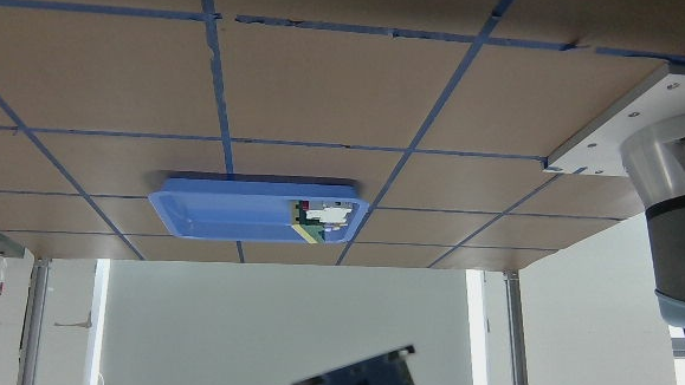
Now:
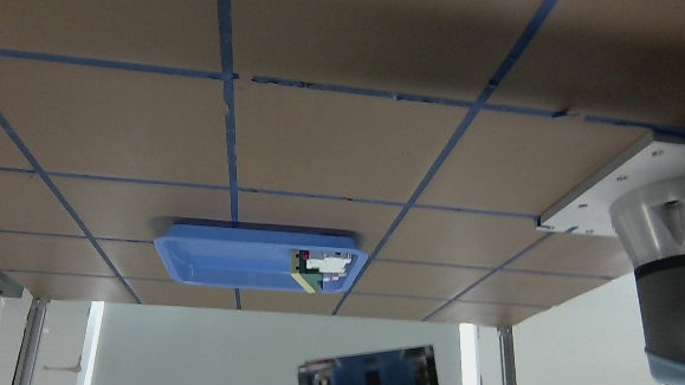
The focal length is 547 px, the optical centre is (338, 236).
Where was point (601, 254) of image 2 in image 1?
[611, 195]
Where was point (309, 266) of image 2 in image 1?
[309, 217]
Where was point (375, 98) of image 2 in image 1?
[369, 36]
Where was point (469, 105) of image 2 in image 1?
[470, 40]
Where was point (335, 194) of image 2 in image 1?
[332, 141]
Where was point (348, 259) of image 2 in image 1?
[349, 208]
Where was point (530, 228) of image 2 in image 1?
[537, 170]
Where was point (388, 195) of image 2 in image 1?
[388, 141]
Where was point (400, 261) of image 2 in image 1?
[403, 209]
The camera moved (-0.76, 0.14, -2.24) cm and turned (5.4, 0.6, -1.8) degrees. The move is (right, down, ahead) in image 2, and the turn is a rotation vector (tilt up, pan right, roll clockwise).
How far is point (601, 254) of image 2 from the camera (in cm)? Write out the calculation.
Match in image 1: (611, 195)
Lens distortion: small
Without the rotation = (611, 195) rotated by (-5.4, -0.6, 1.8) degrees = (604, 255)
Shift in x = 604 - 601 = 3 px, too small to triangulate
Depth: about 94.0 cm
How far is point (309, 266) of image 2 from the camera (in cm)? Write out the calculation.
Match in image 1: (309, 217)
Lens distortion: small
Without the rotation = (309, 217) rotated by (-5.4, -0.6, 1.8) degrees = (303, 268)
Shift in x = 303 - 309 = -6 px, too small to triangulate
Depth: about 90.2 cm
